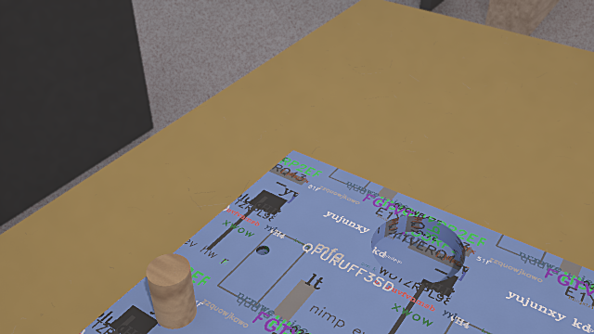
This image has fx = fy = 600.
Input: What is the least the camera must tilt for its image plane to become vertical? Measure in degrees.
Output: 38
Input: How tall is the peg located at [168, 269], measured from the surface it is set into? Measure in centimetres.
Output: 2.7
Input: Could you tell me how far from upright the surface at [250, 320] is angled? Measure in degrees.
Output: 90
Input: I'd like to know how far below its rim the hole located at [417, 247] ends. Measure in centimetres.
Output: 1.1
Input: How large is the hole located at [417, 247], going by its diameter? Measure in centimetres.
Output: 4.5
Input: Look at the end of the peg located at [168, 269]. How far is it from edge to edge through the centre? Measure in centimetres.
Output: 1.7
